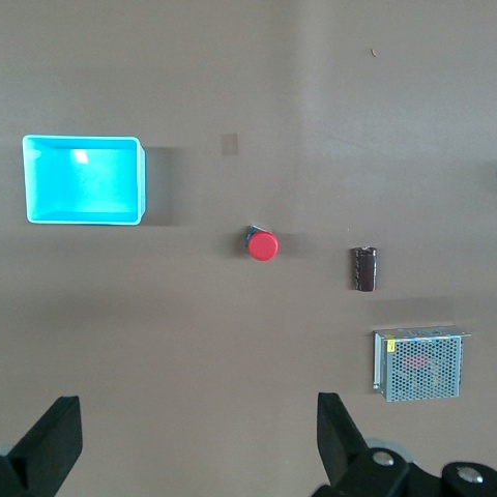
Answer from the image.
(1) Does the red button seen at 263,243 lie on the left-hand or right-hand side of the gripper?
Solution: right
(2) how much further forward from the fingertips to the red button seen at 263,243
(Unit: inches) Number only.
Solution: 13.9
